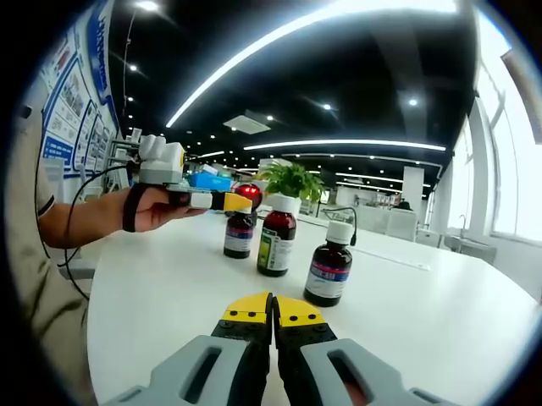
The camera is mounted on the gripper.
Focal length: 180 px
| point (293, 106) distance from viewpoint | 323.7 centimetres. |
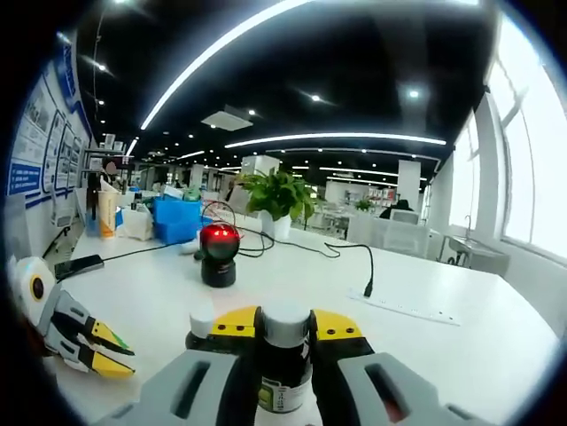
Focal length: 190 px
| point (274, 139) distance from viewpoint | 462.0 centimetres. |
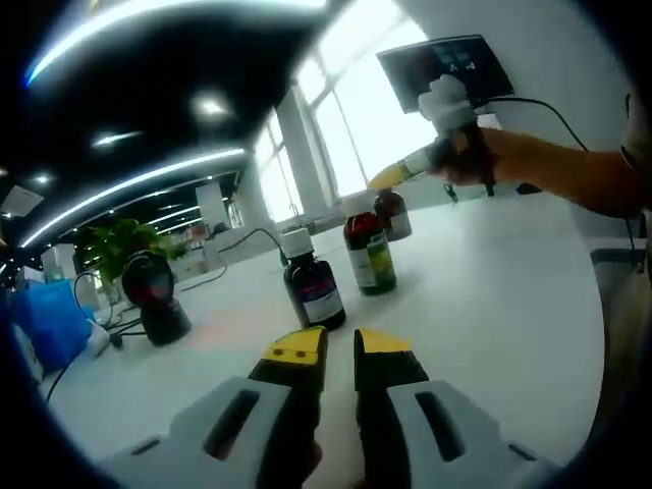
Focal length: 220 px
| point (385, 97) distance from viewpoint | 156.6 centimetres. |
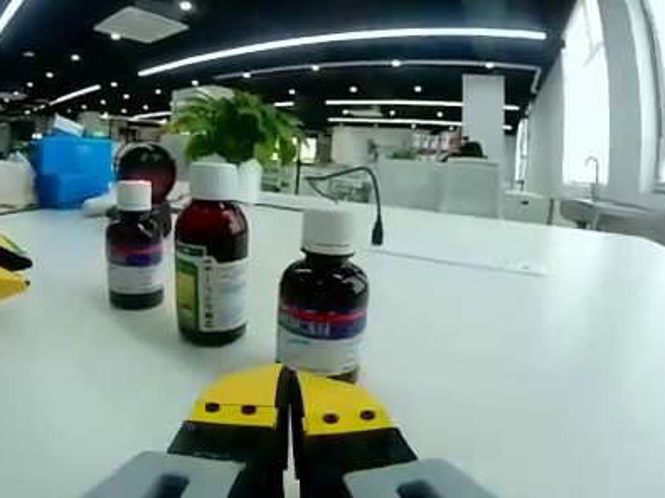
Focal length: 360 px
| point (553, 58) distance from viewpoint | 365.6 centimetres. |
